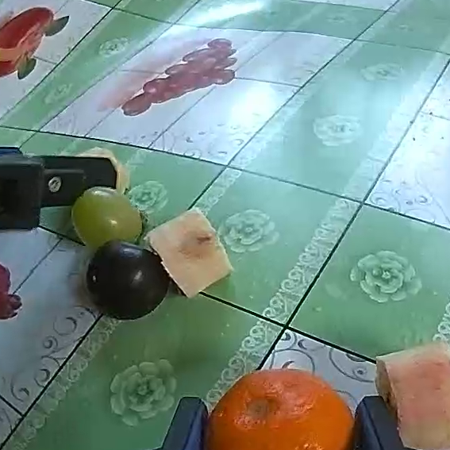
Rotate this picture by 180°. Which side is the beige chunk at pixel column 187, row 243 on relative to the green grape at pixel column 103, row 217, right or left?
Left.
Would the orange at pixel column 279, row 432 need a longer hook than the beige chunk at pixel column 187, row 243 to pull it in to the camera?
No.
Sliding the beige chunk at pixel column 187, row 243 straight sideways in the image until it meets the orange at pixel column 279, row 432, which direction would it travel: right or left?
Right.
Coming at the green grape at pixel column 103, row 217 from the side opposite the orange at pixel column 279, row 432: is that the right or left in the camera image?
Left.
